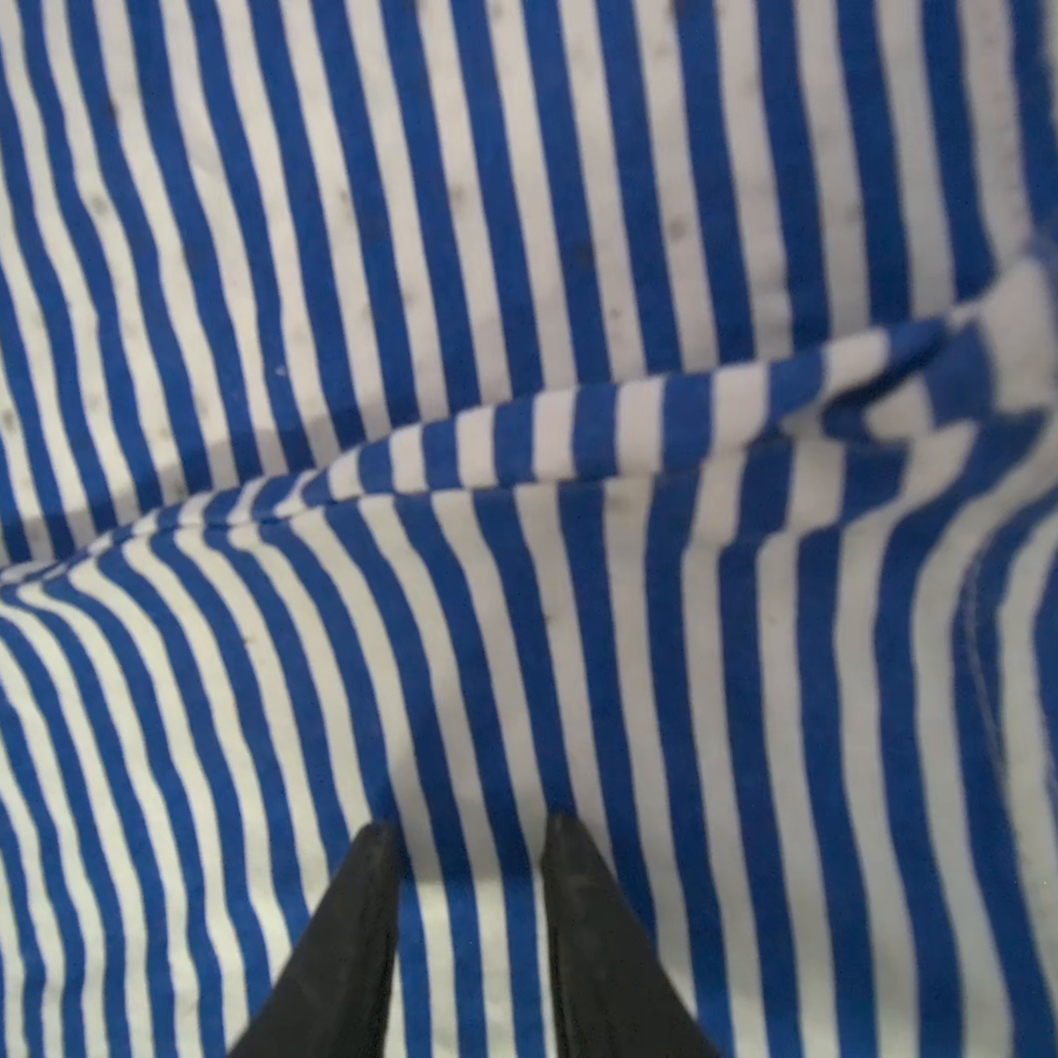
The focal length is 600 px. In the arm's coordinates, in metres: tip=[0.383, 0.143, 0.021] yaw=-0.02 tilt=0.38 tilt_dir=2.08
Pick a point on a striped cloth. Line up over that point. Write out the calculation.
Striped cloth: pixel (295, 420)
Where the gripper would land: (458, 852)
Error right in the picture ≈ -0.026 m
Error up in the picture ≈ 0.063 m
Picture right, in the arm's axes = (cos(yaw), sin(yaw)) = (cos(-0.02), sin(-0.02)) = (1.000, -0.020)
Picture up, in the arm's axes = (-sin(yaw), cos(yaw)) = (0.020, 1.000)
Move = error right × picture right + error up × picture up = -0.026 × (1.000, -0.020) + 0.063 × (0.020, 1.000) = (-0.025, 0.064) m
Target = tip + move = (0.383, 0.143) + (-0.025, 0.064) = (0.358, 0.207) m
Distance to move = √((-0.025)² + 0.064²) = 0.069 m
Lined up already (within 0.02 m)? 0.069 ≥ 0.02, so no
